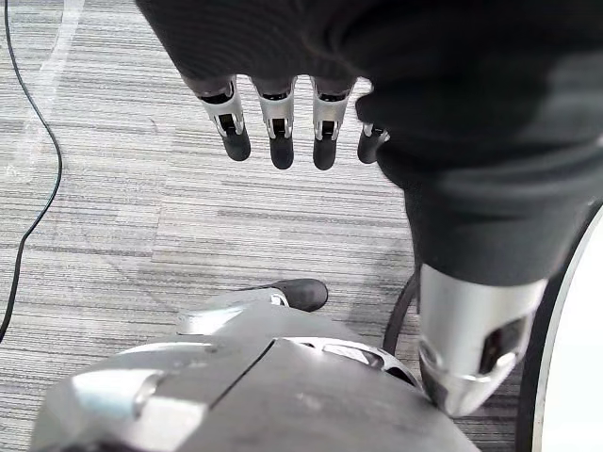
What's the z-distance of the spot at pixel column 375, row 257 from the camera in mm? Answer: It's 609mm away.
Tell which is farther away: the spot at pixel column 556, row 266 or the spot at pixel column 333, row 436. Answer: The spot at pixel column 333, row 436 is further away.
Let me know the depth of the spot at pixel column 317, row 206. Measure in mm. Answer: Looks like 632mm.
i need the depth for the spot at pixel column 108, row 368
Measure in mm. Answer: Its depth is about 118mm.
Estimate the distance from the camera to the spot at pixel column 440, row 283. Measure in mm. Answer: Around 74mm.
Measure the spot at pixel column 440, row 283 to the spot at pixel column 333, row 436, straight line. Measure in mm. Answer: The distance is about 63mm.
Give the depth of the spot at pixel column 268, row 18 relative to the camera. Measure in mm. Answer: That's 67mm.
